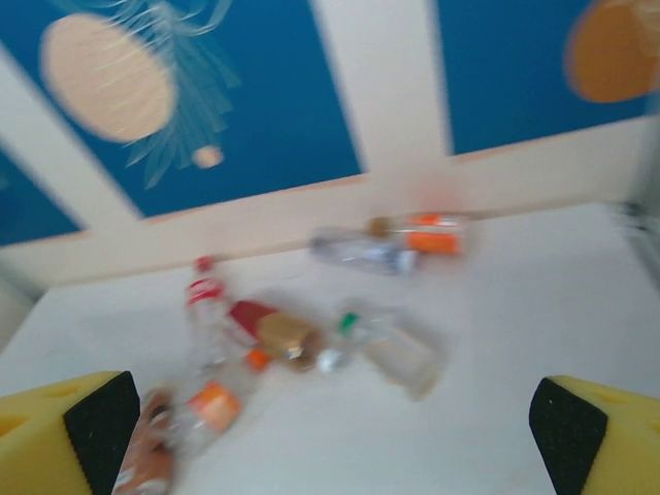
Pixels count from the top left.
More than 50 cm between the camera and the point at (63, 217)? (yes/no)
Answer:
Yes
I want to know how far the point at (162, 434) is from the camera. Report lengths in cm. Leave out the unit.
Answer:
51.6
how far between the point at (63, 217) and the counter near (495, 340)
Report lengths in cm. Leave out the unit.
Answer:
75.7
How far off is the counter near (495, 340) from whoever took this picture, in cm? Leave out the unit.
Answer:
50.9
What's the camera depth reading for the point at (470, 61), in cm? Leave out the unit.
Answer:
48.5
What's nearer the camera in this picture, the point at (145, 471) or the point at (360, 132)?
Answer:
point at (145, 471)
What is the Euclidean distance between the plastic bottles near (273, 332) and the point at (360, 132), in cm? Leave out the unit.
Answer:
30.0
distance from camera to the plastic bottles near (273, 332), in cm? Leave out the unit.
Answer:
54.3
